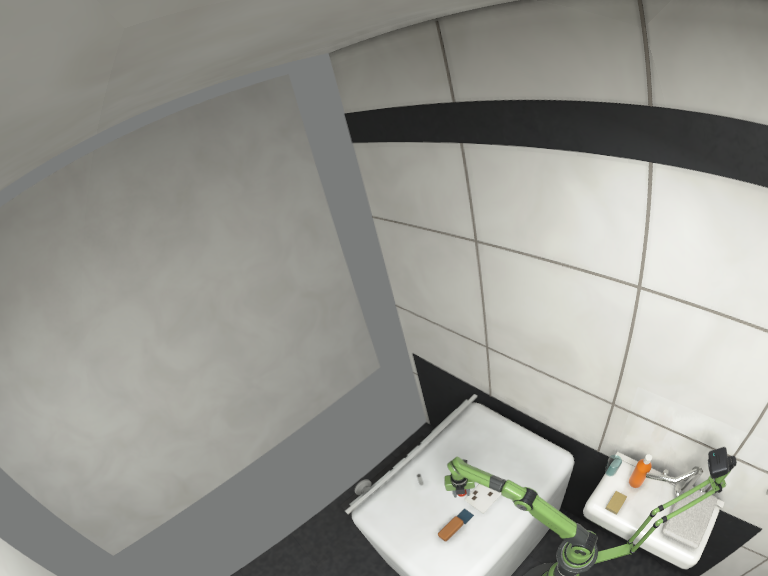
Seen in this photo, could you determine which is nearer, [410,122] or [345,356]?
[410,122]

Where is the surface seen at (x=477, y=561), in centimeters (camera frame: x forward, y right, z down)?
(128.4, 38.8, 113.6)

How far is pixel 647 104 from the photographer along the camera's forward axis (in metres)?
0.77

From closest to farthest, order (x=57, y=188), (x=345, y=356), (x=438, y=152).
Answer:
(x=438, y=152)
(x=57, y=188)
(x=345, y=356)

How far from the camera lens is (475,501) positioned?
152.2 centimetres

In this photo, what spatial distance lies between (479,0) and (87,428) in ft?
10.19

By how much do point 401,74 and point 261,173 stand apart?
1.36 meters

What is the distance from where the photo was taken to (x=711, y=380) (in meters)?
0.95

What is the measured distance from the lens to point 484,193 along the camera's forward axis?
4.585ft

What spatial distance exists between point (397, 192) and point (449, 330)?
2.595 feet

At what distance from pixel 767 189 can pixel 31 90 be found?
145.4 centimetres

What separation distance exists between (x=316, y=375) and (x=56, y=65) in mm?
3084

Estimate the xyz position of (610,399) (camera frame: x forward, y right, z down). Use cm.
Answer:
(137.9, 95.4, 47.0)

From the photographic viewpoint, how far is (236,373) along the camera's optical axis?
105.44 inches

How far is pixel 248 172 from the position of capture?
2.33m

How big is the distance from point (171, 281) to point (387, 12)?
6.720ft

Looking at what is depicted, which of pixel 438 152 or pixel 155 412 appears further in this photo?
pixel 155 412

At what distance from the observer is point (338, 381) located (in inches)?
132.89

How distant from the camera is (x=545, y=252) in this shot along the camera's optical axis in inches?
51.78

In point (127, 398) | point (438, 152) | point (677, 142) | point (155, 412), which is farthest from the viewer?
point (155, 412)

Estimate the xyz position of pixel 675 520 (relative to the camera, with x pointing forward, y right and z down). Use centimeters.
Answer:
(101.8, 116.2, 92.7)

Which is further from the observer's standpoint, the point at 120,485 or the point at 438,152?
the point at 120,485

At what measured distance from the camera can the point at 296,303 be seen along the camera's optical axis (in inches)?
112.93
